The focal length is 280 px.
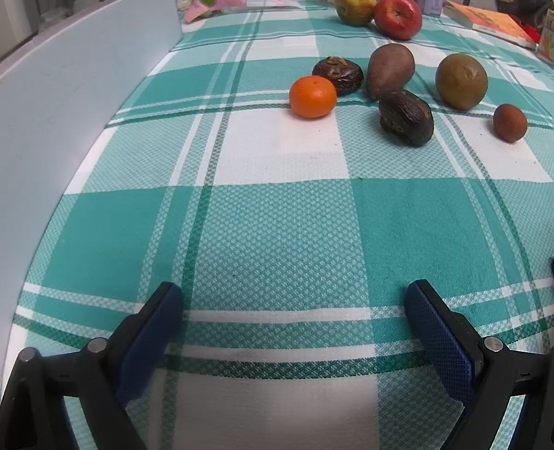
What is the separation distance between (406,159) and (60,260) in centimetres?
22.0

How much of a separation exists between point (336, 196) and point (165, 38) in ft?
1.060

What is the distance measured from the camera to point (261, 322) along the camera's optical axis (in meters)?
0.111

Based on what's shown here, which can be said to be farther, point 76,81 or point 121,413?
point 76,81

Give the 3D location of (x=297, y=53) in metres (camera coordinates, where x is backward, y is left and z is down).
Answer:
(-0.262, -0.021, -0.182)

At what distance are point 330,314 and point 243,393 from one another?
0.047 metres

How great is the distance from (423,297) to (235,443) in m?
0.089

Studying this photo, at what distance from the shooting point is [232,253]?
13.0cm

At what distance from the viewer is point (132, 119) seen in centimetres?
21.2

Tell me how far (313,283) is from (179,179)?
0.100 metres

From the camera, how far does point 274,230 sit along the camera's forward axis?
0.136 m

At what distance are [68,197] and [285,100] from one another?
0.181 m

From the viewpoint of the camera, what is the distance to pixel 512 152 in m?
0.157

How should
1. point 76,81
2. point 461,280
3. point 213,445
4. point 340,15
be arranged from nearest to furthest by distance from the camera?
point 213,445 < point 461,280 < point 76,81 < point 340,15

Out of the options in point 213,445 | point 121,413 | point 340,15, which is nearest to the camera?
point 121,413

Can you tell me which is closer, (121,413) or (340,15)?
(121,413)

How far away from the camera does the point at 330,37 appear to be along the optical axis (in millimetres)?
289

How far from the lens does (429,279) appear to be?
0.369 ft

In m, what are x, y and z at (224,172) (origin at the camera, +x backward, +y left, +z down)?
(-0.162, 0.031, -0.030)

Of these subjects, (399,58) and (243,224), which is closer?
(243,224)

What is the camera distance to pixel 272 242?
0.132 meters

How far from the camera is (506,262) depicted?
4.33 inches

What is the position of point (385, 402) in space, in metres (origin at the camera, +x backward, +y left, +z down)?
(-0.086, -0.039, 0.068)
